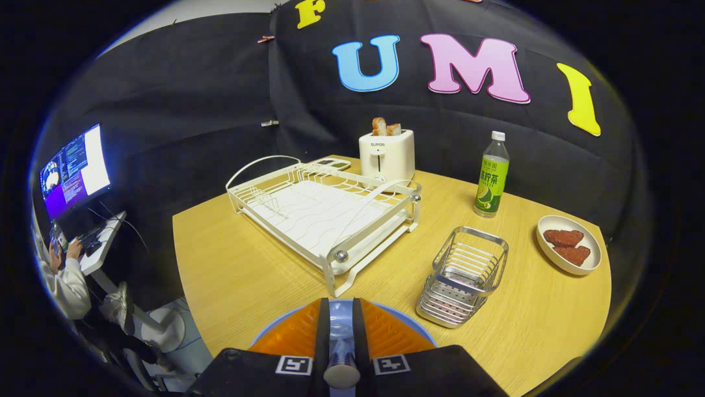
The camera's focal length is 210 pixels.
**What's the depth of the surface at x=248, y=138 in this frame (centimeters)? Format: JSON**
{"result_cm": 99.6}

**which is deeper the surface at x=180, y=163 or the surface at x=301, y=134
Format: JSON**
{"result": "surface at x=301, y=134"}

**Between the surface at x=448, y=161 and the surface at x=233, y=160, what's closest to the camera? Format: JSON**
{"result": "surface at x=448, y=161"}

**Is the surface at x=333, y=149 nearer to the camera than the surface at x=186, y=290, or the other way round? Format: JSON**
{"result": "surface at x=186, y=290"}

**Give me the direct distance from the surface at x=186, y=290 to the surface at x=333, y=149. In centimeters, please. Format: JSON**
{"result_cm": 92.3}

